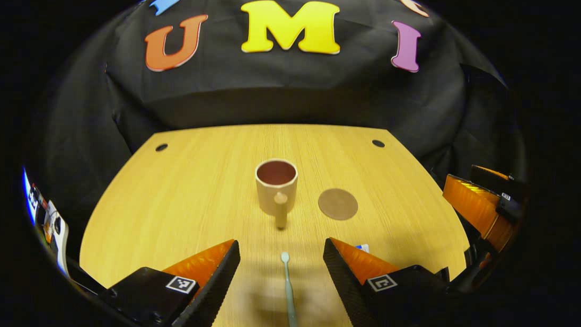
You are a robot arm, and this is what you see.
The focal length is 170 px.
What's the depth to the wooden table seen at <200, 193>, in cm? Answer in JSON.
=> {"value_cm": 35.7}
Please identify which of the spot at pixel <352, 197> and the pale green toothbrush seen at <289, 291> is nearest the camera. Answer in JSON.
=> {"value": "pale green toothbrush seen at <289, 291>"}
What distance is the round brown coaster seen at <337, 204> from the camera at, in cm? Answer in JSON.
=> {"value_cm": 35.0}
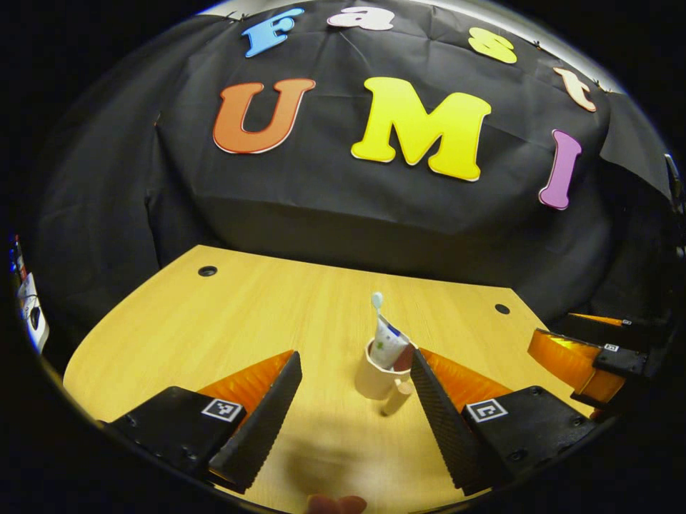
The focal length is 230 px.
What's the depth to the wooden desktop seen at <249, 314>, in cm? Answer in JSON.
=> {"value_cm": 39.7}
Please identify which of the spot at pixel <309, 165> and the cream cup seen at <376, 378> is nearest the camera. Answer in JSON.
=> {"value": "cream cup seen at <376, 378>"}
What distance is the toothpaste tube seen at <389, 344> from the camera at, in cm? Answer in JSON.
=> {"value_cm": 21.8}
